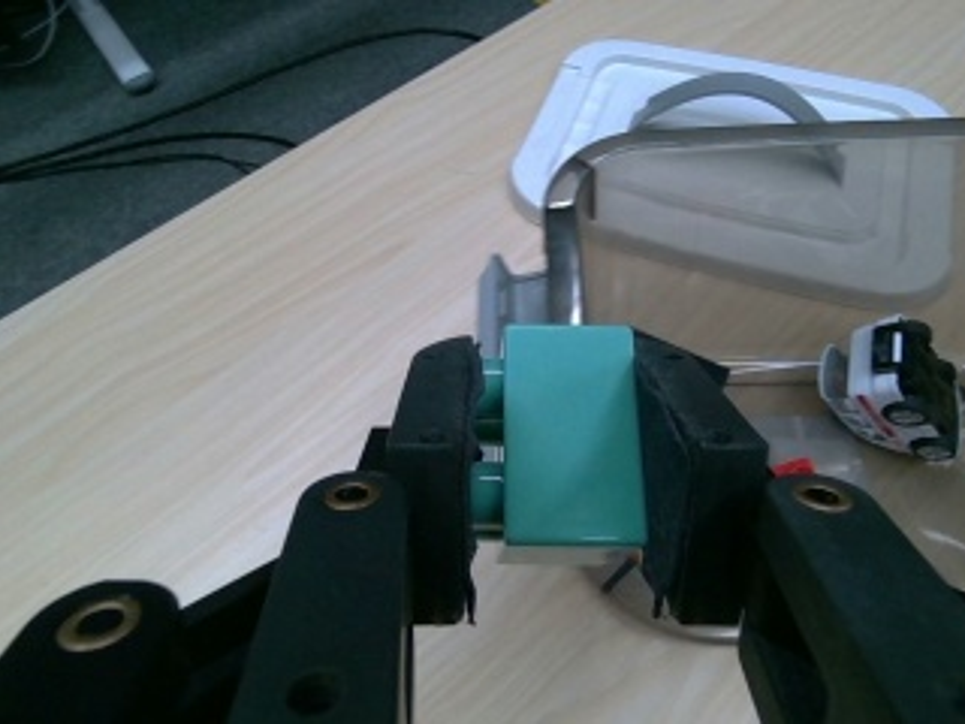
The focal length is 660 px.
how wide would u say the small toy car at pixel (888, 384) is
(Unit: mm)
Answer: 59 millimetres.
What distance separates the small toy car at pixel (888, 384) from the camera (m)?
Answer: 0.252 metres.
